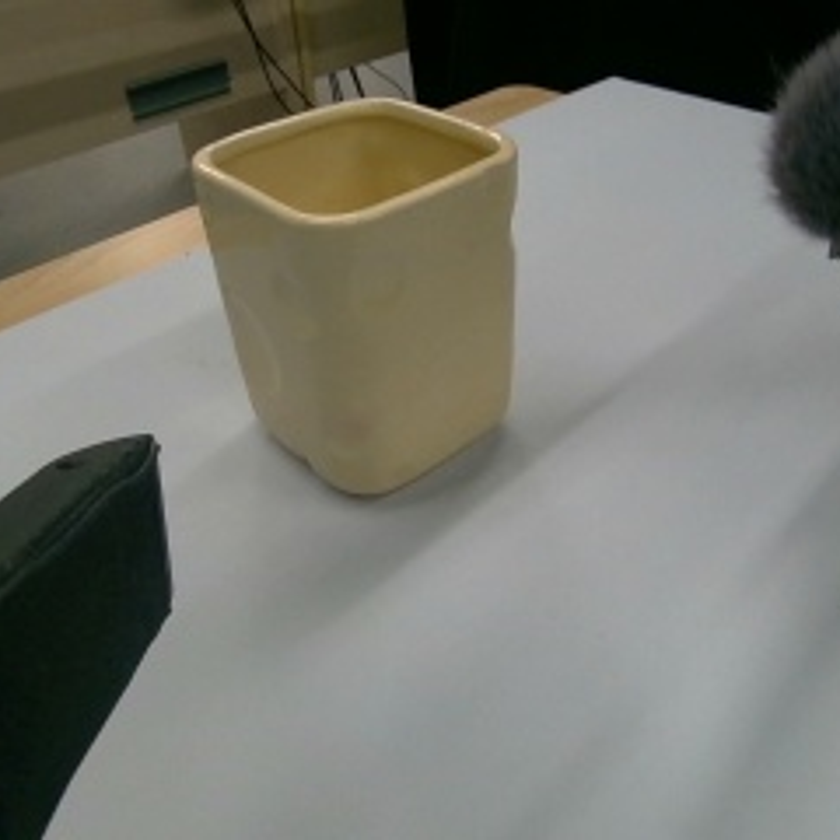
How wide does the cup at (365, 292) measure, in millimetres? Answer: 96
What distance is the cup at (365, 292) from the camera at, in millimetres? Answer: 211
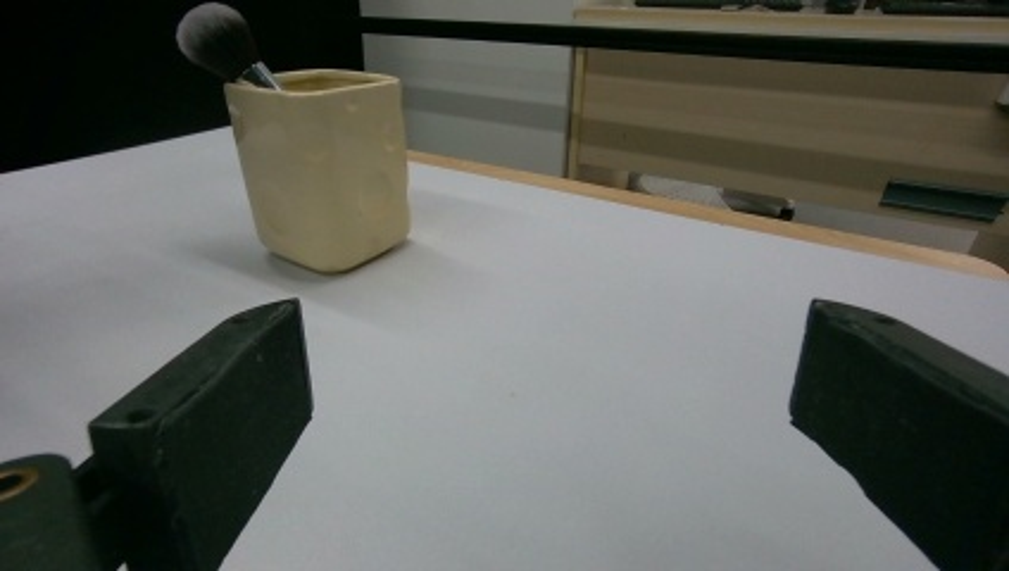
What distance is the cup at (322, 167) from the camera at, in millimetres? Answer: 283
